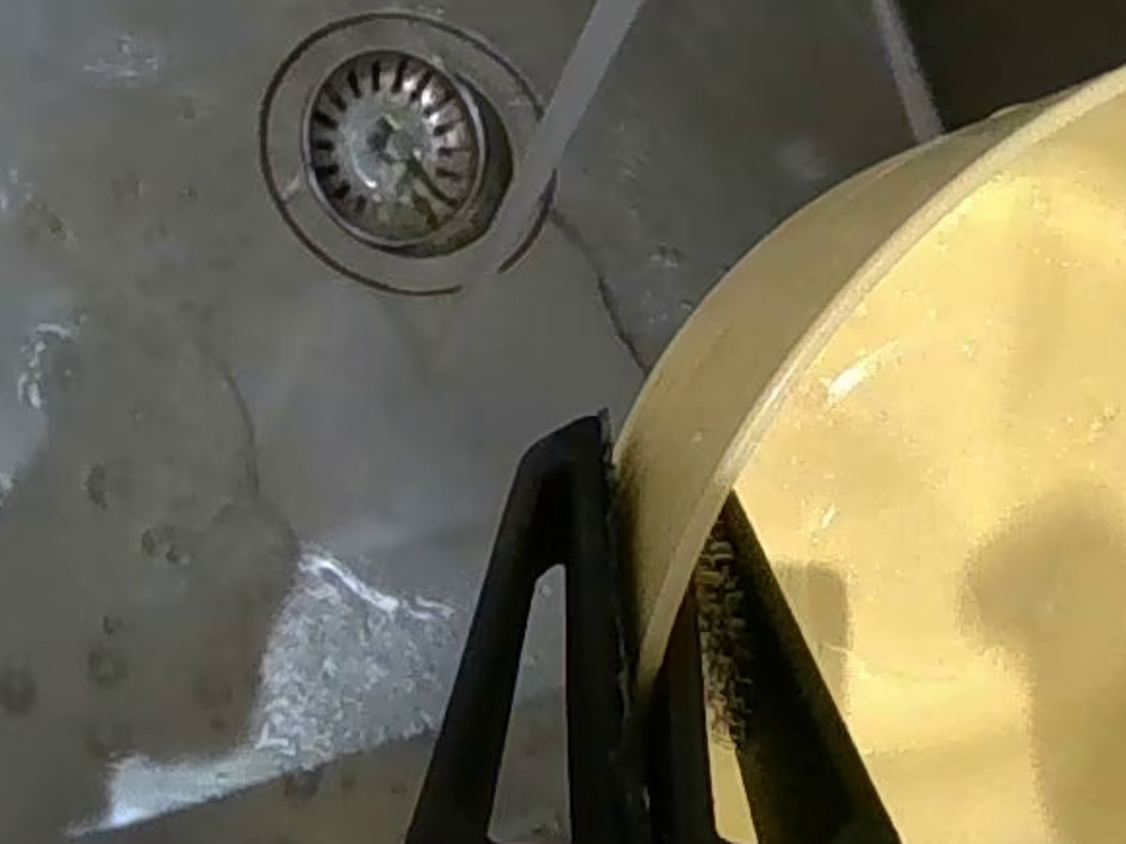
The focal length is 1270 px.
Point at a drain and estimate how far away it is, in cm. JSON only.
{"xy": [393, 111], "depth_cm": 46.0}
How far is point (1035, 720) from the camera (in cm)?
16.7
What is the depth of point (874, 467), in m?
0.161
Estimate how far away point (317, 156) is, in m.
0.450
